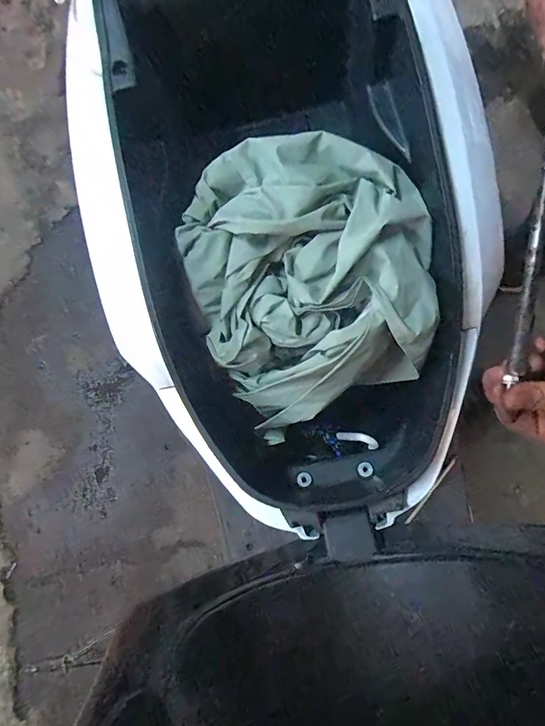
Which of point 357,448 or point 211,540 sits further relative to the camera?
point 211,540

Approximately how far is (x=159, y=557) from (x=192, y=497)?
157 mm

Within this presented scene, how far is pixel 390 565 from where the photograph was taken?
1.199 feet

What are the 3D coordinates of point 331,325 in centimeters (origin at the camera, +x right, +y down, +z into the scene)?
(5.9, -3.8, 38.9)

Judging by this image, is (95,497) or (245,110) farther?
(95,497)

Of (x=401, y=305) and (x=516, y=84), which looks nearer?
(x=401, y=305)

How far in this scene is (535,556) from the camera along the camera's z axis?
293 mm

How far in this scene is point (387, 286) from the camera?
344mm

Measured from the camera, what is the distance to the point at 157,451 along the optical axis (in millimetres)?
1027

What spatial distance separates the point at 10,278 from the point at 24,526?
0.716 metres

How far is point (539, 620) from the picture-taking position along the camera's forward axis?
0.249 metres

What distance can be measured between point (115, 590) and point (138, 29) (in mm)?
1076

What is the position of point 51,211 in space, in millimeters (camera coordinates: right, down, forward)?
(-663, -455, 1173)

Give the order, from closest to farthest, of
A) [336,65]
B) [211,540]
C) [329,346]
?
[329,346] < [336,65] < [211,540]

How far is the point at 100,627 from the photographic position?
0.944 meters

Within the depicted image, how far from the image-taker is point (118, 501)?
1008 millimetres

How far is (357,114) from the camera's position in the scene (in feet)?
1.698

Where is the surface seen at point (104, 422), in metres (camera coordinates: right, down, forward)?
(-0.456, 0.162, 1.065)

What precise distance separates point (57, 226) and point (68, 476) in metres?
0.745

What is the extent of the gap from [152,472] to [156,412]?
15.7 centimetres

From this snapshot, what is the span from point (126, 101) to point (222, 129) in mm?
140

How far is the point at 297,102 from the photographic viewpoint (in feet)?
1.603

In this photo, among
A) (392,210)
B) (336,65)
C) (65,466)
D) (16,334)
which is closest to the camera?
(392,210)
